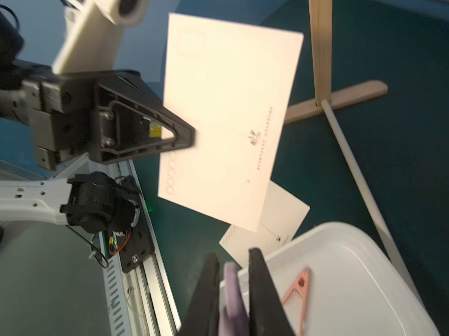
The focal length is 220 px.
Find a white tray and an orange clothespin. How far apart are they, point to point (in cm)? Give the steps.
White tray: at (366, 313), depth ≈ 29.5 cm
Orange clothespin: at (299, 288), depth ≈ 32.8 cm
Offset across the image ≈ 7.8 cm
Depth offset = 32.8 − 29.5 = 3.3 cm
Straight-line distance = √(offset across the image² + depth offset²) = √(7.8² + 3.3²) = 8.5 cm
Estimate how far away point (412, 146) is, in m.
0.377
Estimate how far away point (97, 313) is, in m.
0.424
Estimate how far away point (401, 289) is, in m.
0.260
